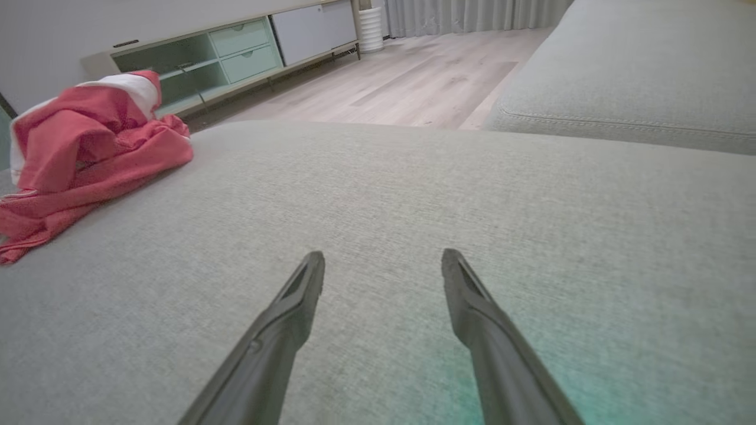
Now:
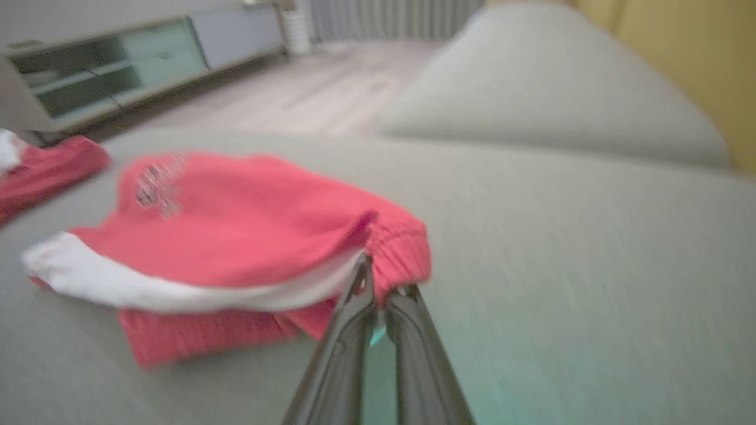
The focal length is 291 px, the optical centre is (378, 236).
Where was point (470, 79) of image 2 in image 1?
[622, 61]
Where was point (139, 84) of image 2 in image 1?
[224, 81]
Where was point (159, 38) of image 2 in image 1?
[243, 36]
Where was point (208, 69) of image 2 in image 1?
[284, 66]
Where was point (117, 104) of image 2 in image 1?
[203, 100]
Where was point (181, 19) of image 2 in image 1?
[264, 17]
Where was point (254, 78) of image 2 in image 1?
[327, 75]
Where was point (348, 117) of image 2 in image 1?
[425, 114]
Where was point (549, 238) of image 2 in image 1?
out of view
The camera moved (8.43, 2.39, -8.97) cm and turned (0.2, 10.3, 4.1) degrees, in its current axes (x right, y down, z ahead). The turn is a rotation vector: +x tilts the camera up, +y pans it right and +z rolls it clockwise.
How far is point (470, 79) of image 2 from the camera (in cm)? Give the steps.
Match in image 1: (622, 61)
Lens distortion: too large to triangulate
Depth by eye ≈ 56.1 cm
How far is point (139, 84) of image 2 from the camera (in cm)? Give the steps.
Match in image 1: (224, 81)
Lens distortion: too large to triangulate
Depth by eye ≈ 168.2 cm
